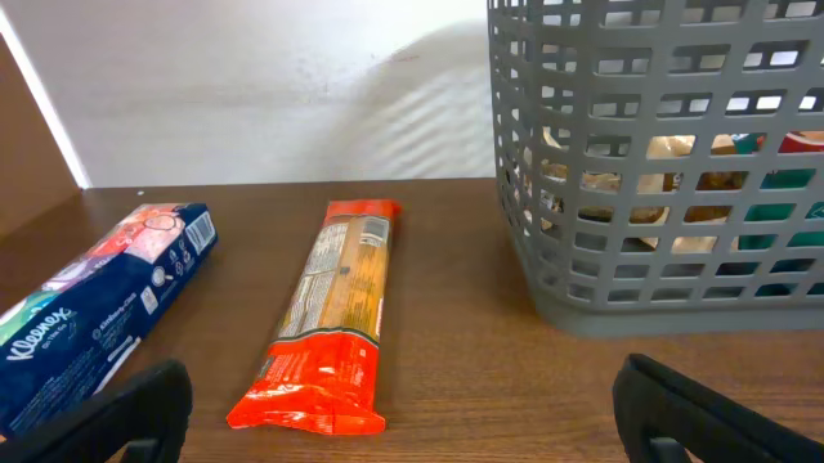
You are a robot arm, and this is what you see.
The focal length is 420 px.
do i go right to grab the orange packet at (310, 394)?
No.
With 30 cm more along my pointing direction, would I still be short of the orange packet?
No.
